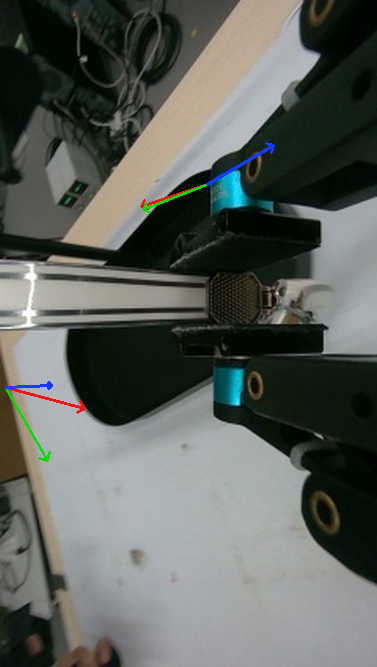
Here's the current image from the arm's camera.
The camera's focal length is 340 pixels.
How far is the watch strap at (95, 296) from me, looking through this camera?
0.082 m

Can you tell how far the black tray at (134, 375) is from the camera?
0.368 m

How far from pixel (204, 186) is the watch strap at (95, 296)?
0.236 m

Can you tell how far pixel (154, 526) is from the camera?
0.353 m

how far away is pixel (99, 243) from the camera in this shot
0.429 m

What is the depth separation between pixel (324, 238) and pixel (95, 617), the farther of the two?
0.193 m

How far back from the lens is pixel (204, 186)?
0.285 m

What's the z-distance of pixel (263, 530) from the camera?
0.271 m

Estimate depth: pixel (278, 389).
0.061 m

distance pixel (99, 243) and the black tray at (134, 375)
0.178 m

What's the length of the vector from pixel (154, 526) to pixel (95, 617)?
0.198 m

